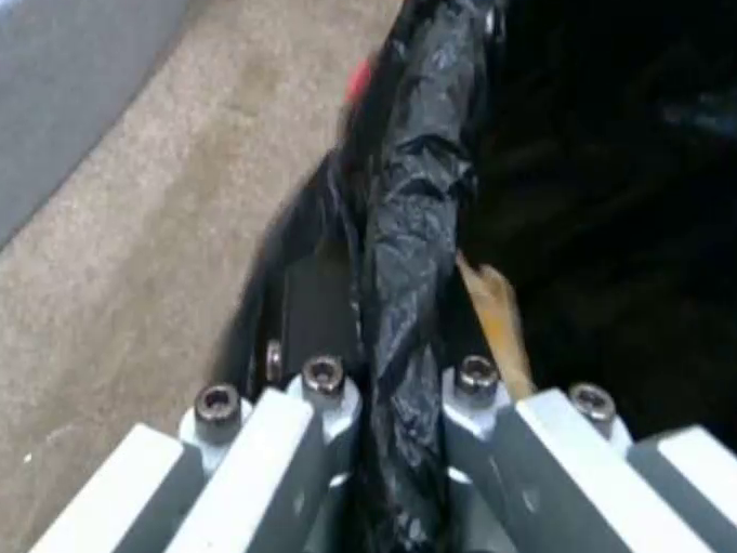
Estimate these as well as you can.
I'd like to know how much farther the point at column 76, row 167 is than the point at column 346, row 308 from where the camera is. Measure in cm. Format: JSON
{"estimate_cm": 38.5}
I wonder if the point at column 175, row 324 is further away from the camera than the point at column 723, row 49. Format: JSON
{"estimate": true}
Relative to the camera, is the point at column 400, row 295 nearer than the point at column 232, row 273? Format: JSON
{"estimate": true}
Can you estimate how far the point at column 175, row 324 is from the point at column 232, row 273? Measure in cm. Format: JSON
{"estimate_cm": 6.5}
